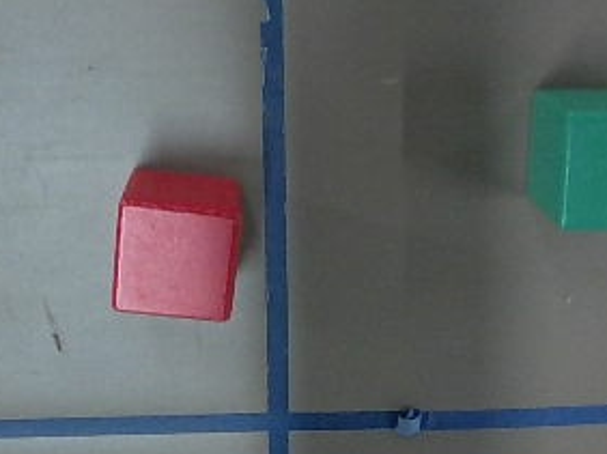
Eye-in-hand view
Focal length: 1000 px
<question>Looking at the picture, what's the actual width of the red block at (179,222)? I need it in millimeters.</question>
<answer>49</answer>
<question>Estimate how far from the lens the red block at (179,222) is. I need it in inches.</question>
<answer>15.7</answer>
